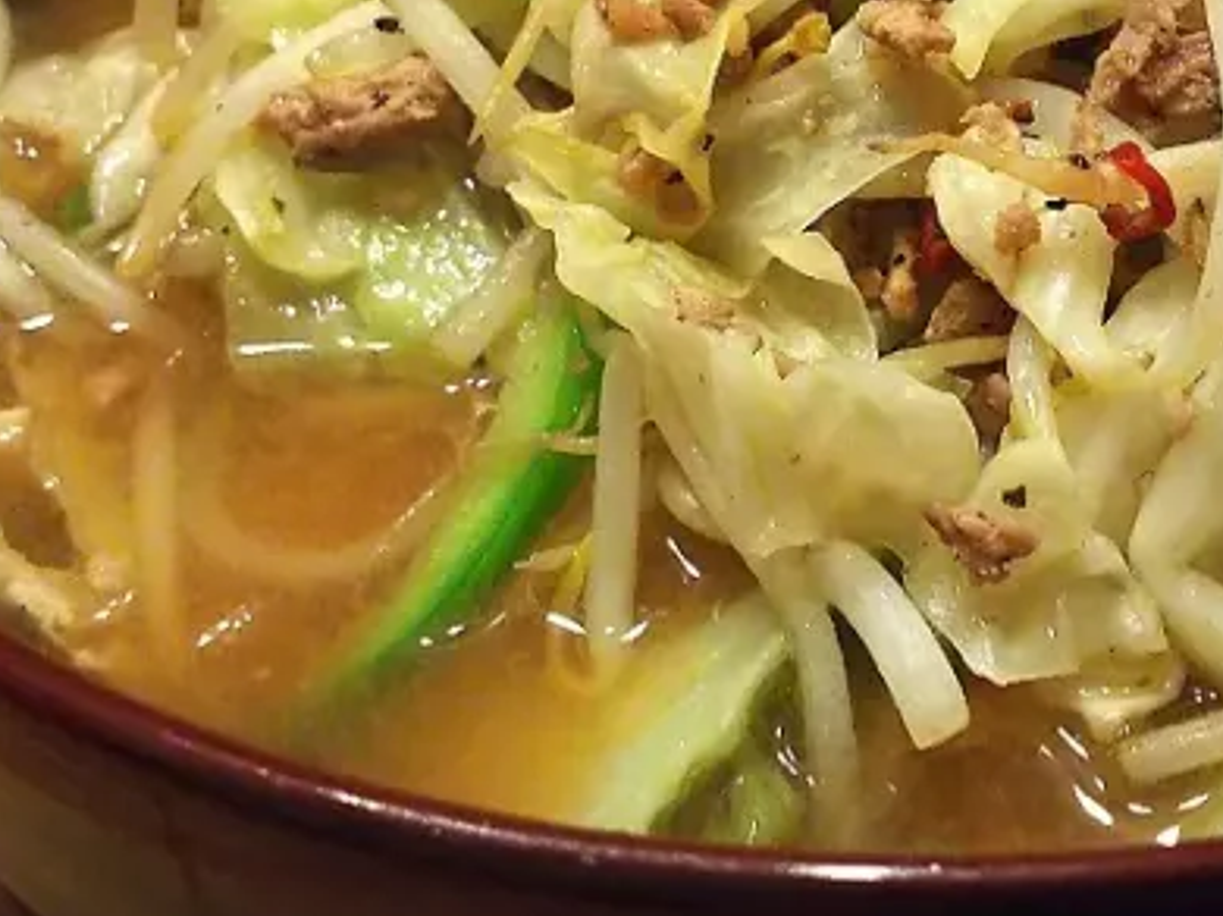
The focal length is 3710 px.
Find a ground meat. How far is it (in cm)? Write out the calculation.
Location: (359, 114)
Edges: (268, 130), (453, 92)
Size in pixels = sqrt((453 - 268)^2 + (130 - 92)^2) = 189 px
Real size ≈ 1.4 cm
Depth = focal length * real size / size in pixels = 3710 * 1.4 / 189 = 27.5 cm
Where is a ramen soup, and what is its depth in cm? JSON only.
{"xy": [926, 230], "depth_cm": 26.2}
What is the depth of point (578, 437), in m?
0.258
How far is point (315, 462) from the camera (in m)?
0.270
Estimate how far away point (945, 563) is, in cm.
24.7
